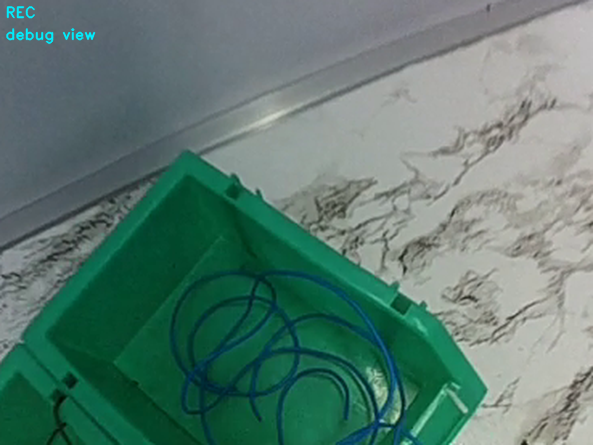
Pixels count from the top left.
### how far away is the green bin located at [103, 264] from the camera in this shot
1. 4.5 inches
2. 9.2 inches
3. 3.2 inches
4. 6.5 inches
2

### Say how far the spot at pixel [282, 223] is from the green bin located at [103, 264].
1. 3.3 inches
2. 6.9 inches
1

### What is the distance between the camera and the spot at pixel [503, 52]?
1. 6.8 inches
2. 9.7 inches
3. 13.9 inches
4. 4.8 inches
3

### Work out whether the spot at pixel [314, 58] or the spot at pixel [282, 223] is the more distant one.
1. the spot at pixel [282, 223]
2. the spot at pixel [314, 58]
2

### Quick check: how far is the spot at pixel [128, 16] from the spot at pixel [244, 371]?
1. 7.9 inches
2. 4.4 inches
1

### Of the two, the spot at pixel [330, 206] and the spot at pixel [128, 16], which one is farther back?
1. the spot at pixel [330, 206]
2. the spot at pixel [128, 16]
1

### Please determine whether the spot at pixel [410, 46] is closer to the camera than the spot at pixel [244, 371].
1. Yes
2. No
2

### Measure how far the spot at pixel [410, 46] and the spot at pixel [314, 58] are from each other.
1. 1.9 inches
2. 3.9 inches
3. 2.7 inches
3

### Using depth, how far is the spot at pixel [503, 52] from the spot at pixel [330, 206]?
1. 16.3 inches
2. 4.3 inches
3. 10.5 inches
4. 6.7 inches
4

